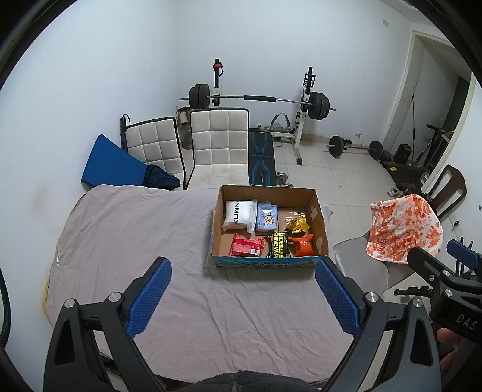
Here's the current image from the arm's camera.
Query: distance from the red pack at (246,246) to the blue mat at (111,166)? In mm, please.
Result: Going straight from the red pack at (246,246) to the blue mat at (111,166) covers 882mm.
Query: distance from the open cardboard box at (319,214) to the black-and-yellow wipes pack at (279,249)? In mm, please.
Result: Going straight from the open cardboard box at (319,214) to the black-and-yellow wipes pack at (279,249) covers 172mm.
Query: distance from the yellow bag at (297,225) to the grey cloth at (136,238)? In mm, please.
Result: Going straight from the yellow bag at (297,225) to the grey cloth at (136,238) covers 571mm.
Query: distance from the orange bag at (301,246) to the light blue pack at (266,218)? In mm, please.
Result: Going straight from the orange bag at (301,246) to the light blue pack at (266,218) covers 159mm.
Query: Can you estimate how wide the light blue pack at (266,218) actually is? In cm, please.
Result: The light blue pack at (266,218) has a width of 7.2cm.
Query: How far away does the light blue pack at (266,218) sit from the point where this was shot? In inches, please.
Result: The light blue pack at (266,218) lies at roughly 24.8in from the camera.
